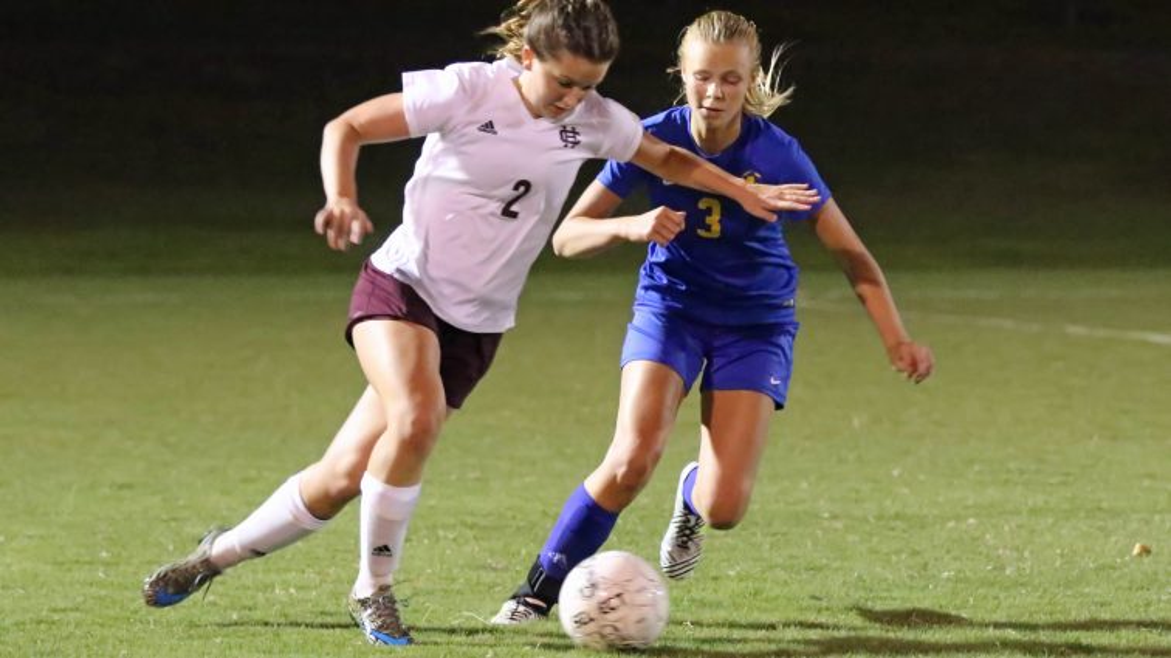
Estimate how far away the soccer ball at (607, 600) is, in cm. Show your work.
Edges: (558, 600), (670, 600)
Physical size ≈ 29.7 cm
Size in the image = 670 − 558 = 112 px
Focal length ≈ 4220 px
Depth = focal length × physical size / size in the image = 4220 × 29.7 / 112 = 1119.1 cm
